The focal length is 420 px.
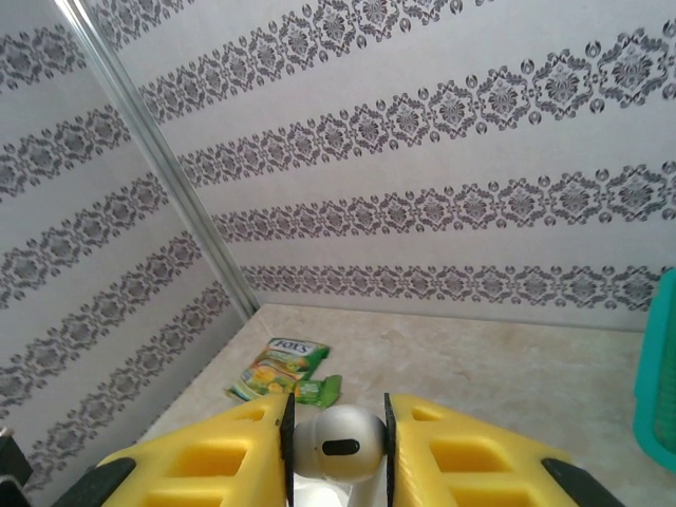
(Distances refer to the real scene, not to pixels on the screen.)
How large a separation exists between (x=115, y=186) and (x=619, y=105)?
77.2cm

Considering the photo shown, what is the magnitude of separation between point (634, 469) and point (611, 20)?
17.25 inches

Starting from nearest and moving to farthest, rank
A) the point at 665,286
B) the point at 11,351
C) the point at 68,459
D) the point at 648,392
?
the point at 648,392
the point at 665,286
the point at 11,351
the point at 68,459

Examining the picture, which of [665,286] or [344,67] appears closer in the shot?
[665,286]

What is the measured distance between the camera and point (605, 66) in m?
0.40

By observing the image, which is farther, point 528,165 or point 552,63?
point 528,165

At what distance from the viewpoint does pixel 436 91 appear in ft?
1.64

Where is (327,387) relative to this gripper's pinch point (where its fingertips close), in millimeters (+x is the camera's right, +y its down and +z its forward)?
(-17, 168, 561)

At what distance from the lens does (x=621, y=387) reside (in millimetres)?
491

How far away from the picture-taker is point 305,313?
34.39 inches

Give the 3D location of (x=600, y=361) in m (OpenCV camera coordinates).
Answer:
(0.338, 0.134, 0.529)

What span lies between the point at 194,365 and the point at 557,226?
74.3 cm

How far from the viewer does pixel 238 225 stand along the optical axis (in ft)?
2.80

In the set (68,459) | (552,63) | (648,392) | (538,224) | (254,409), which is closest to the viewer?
(254,409)

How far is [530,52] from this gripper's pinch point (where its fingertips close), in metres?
0.46

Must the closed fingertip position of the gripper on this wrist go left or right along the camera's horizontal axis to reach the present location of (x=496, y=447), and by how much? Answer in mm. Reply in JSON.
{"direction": "right", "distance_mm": 25}

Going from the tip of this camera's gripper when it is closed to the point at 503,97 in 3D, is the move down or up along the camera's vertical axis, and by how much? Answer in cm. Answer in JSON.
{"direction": "up", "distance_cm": 21.6}

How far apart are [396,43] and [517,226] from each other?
0.28 meters

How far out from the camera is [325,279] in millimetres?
815

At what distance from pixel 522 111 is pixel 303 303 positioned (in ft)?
1.91

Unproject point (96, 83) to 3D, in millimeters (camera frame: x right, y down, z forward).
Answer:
(-427, -308, 726)

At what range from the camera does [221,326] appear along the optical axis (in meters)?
0.95

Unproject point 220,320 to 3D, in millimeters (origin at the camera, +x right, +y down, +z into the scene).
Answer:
(-268, 142, 945)

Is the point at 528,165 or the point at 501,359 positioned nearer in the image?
the point at 528,165

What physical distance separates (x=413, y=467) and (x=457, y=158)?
0.52 m

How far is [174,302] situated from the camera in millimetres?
851

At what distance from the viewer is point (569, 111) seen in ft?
1.45
